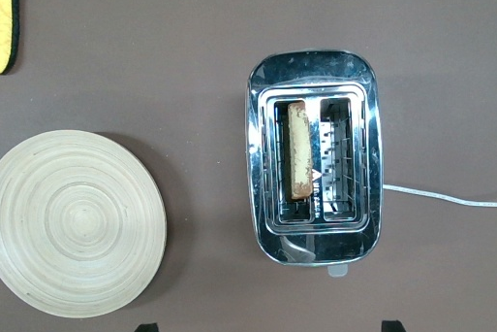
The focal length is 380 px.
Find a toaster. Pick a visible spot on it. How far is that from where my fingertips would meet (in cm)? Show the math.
Where the fingertips would meet: at (271, 328), depth ≈ 16.4 cm
Toaster: at (313, 68), depth ≈ 41.5 cm
Ahead = object depth − fingertip depth = 41.5 − 16.4 = 25.1 cm
Right of the fingertips ≈ 3.0 cm
Down from the fingertips ≈ -19.6 cm
Straight-line distance = √(ahead² + right² + down²) = √(25.1² + 3.0² + (-19.6)²) = 32.0 cm
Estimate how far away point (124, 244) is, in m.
0.604
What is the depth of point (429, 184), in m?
0.602
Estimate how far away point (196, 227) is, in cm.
62.4
